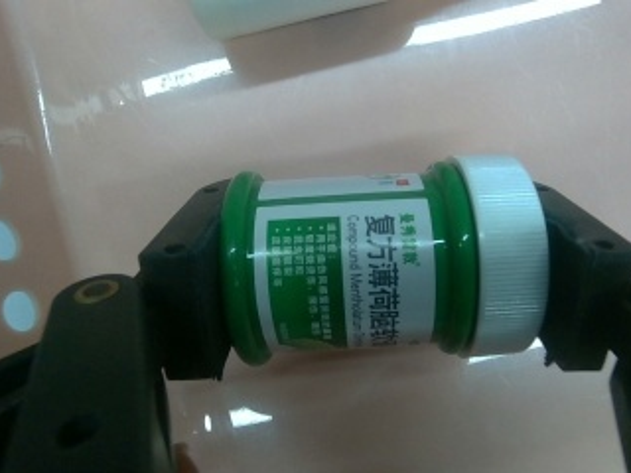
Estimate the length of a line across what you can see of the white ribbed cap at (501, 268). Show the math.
Physical size ≈ 3.6 cm
Edges: (495, 156), (507, 353)
Apparent size = √((507 - 495)² + (353 - 156)²) = 197 px
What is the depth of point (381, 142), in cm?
10.8
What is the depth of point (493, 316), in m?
0.072
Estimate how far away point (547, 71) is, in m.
0.107
